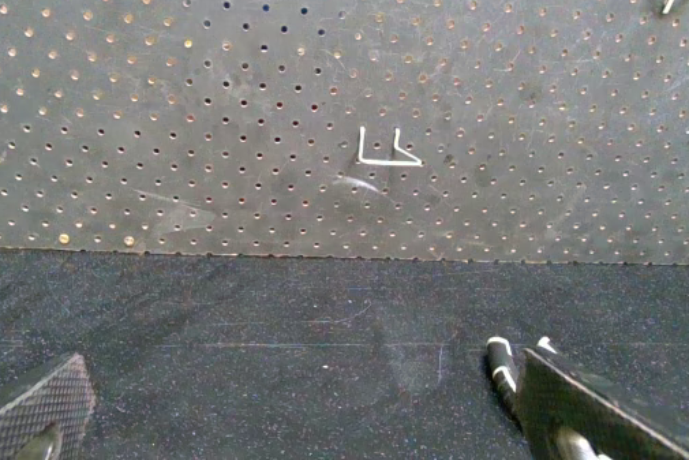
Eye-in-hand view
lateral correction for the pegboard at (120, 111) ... left
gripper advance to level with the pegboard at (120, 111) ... 0.24 m
